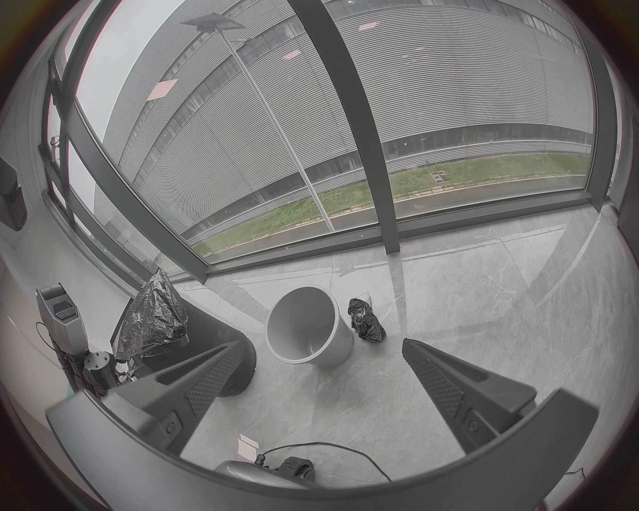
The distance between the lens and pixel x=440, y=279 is 0.561 m.
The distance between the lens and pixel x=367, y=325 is 0.529 m.
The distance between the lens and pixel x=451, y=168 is 0.548 m.
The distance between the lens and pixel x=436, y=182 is 0.612 m.
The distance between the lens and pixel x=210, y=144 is 0.593 m.
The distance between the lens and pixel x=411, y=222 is 0.747 m.
